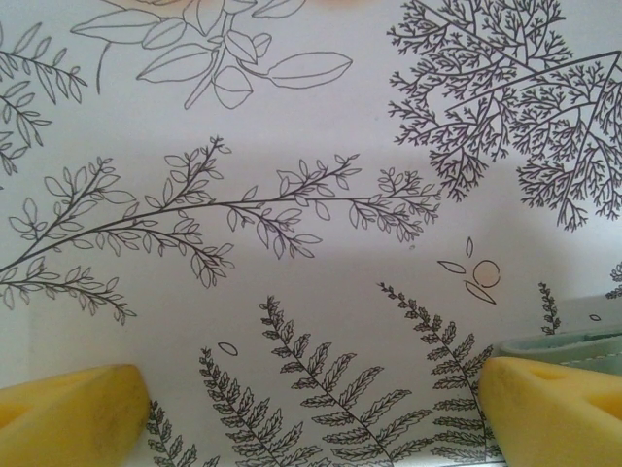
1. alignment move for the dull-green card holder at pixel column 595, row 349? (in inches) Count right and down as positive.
[2.9, 0.0]
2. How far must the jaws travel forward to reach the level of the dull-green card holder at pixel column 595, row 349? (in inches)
0.3
